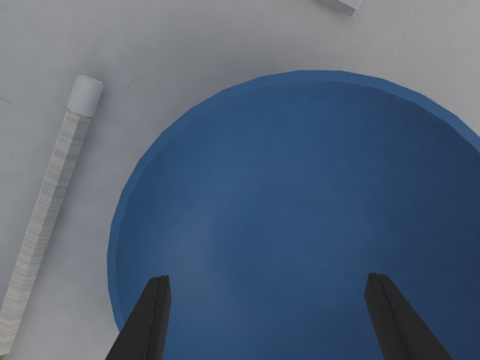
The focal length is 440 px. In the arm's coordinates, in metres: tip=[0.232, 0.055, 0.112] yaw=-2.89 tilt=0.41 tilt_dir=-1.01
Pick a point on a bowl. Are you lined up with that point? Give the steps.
Bowl: pixel (319, 217)
Going straight down, the gripper lands at: (276, 220)
Offset right in the picture ≈ 0.017 m
Offset up in the picture ≈ 0.001 m
Picture right, in the arm's axes = (cos(yaw), sin(yaw)) = (cos(-2.89), sin(-2.89)) = (-0.969, -0.249)
Picture up, in the arm's axes = (-sin(yaw), cos(yaw)) = (0.249, -0.969)
Move = offset right × picture right + offset up × picture up = 0.017 × (-0.969, -0.249) + 0.001 × (0.249, -0.969) = (-0.016, -0.005) m
New position = tip + move = (0.232, 0.055) + (-0.016, -0.005) = (0.216, 0.050) m
Length of the move = √((-0.016)² + (-0.005)²) = 0.017 m
Lined up (within 0.02 m)? 0.017 < 0.02, so yes
